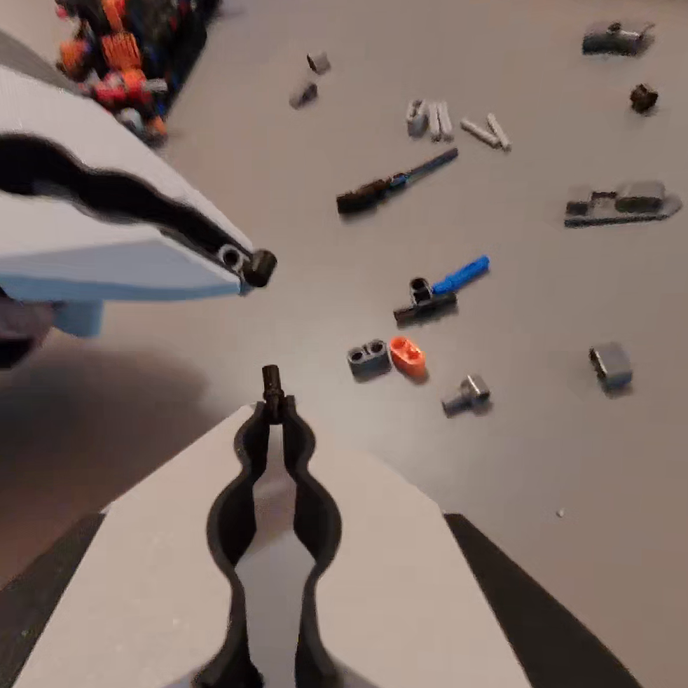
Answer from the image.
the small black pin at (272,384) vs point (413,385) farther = point (413,385)
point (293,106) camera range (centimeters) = 34.0
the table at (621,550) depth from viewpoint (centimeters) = 16.6
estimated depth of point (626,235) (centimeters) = 23.8
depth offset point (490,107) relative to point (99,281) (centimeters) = 15.0
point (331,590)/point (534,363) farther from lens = point (534,363)
